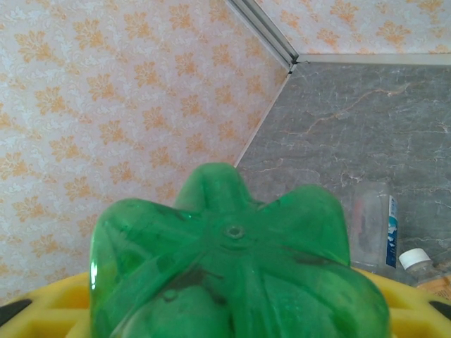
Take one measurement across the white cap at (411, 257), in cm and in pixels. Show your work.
True size ≈ 3.0 cm
Edges: (400, 262), (425, 252)
Apparent size = √((425 − 400)² + (262 − 252)²) = 27 px
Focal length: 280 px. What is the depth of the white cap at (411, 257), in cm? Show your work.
Depth = focal length × true size ÷ apparent size = 280 × 3.0 ÷ 27 = 31.1 cm
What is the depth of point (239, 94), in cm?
71.8
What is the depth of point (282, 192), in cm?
55.4
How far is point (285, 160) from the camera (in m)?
0.586
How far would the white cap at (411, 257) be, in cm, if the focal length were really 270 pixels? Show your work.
Depth = focal length × true size ÷ apparent size = 270 × 3.0 ÷ 27 = 30.0 cm
